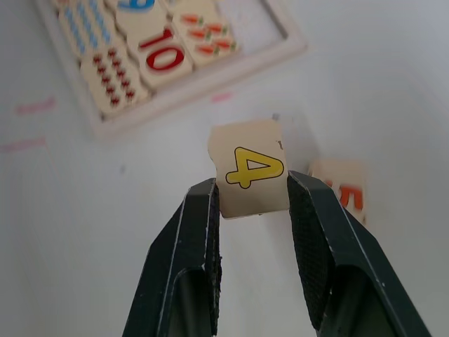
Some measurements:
Estimate the camera-relative 3D coordinates of the tile. Units: centimetres. Axes: x right, y down, z forward.
-6.1, -5.1, 14.7

